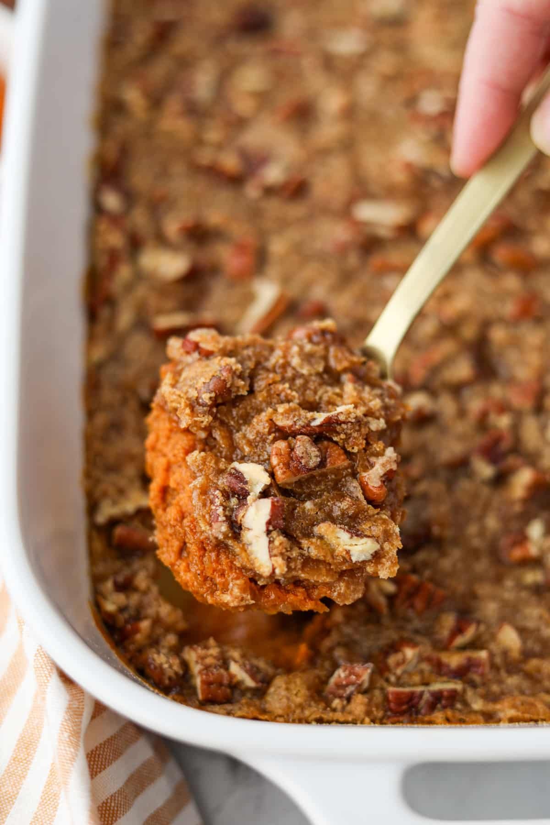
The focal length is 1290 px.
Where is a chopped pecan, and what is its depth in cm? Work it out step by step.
Position in the image: (314, 420)
Edges: (274, 423), (361, 416)
Span in pixels = √((361 - 274)² + (423 - 416)²) = 87 px
Actual span ≈ 2.0 cm
Depth = focal length × actual span / span in pixels = 1290 × 2.0 / 87 = 29.7 cm
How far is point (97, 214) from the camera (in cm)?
37.7
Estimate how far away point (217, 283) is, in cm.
37.2
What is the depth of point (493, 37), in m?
0.34
